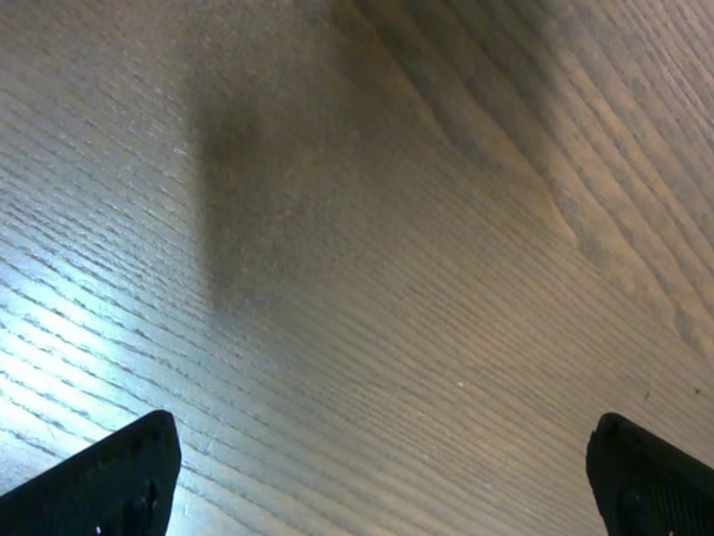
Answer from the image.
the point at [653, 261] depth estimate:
9.5 inches
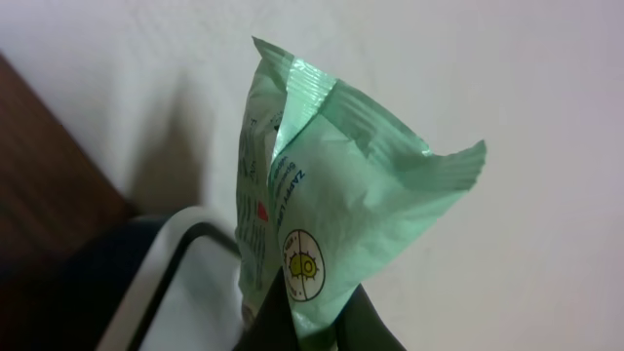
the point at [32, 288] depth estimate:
5.9 inches
